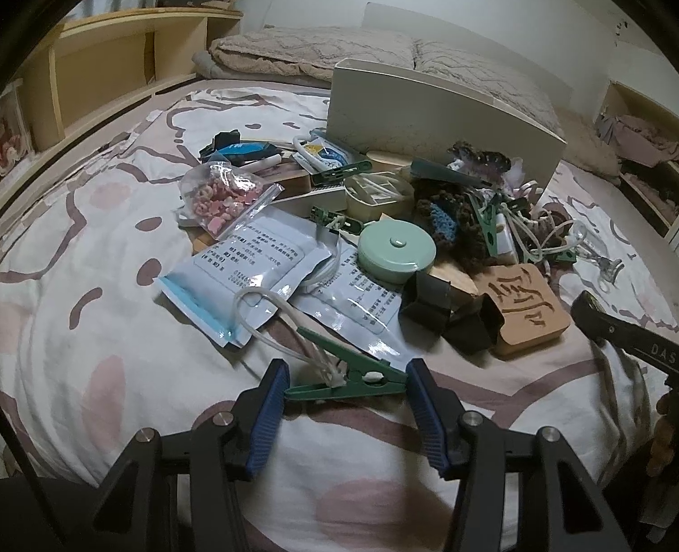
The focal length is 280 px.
<question>How far is the upright white box near <438, 118> from where the picture was taken, in cm?</question>
<answer>24.9</answer>
<question>Which object has the greater depth, the mint round tape measure near <396, 253> or the surface at <397, 491>?</question>
<answer>mint round tape measure near <396, 253></answer>
<question>What's the distance from my viewpoint to the green clothes peg near <370, 381>, in cm?</question>
<answer>10.9</answer>
<question>From the camera's point of view, is the surface at <305, 173> or the surface at <172, 349> farther away?</question>
<answer>surface at <305, 173></answer>
<question>Along the viewing direction, how far away is the surface at <328, 321>, in cm?</question>
<answer>14.1</answer>
